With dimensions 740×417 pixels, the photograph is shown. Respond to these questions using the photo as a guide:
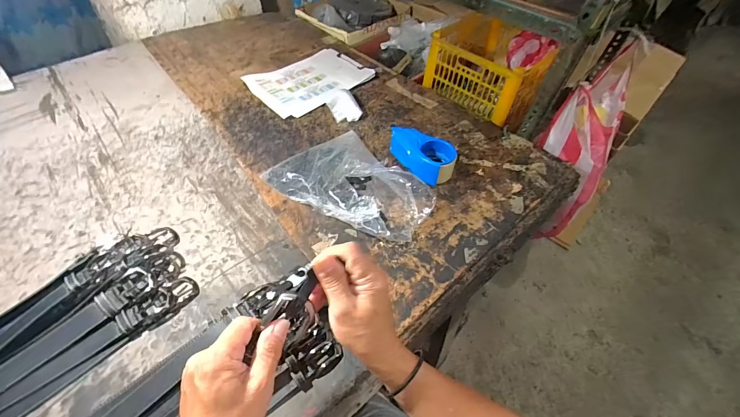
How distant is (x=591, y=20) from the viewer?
554mm

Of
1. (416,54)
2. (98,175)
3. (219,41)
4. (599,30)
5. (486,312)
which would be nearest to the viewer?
(599,30)

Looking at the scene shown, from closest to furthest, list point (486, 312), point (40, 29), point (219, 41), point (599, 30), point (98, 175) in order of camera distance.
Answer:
point (599, 30)
point (98, 175)
point (219, 41)
point (486, 312)
point (40, 29)

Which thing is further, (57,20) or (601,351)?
(57,20)

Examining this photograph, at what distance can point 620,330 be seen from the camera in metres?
1.297

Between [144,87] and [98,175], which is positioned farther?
[144,87]

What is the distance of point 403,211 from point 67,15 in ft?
6.328

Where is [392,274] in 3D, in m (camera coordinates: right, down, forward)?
(0.039, 0.112, 0.566)

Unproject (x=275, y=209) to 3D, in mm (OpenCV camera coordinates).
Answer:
(-187, 3, 657)

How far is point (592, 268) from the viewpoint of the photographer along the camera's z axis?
136.1cm

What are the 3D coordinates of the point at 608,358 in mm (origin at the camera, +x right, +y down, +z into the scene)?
(876, 549, 1220)

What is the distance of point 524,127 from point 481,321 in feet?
2.593

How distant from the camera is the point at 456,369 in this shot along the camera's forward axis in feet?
3.813

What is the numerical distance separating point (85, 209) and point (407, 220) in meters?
0.625

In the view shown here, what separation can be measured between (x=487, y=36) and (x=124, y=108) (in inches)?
41.84

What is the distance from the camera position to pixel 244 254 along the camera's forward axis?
593 mm

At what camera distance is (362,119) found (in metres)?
0.831

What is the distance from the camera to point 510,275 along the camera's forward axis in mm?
1359

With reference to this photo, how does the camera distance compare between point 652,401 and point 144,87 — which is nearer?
point 144,87

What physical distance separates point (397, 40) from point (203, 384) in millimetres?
1188

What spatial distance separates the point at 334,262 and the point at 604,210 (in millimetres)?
1602

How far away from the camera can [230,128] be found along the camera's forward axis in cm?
80.8

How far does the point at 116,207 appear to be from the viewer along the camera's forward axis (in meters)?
0.652
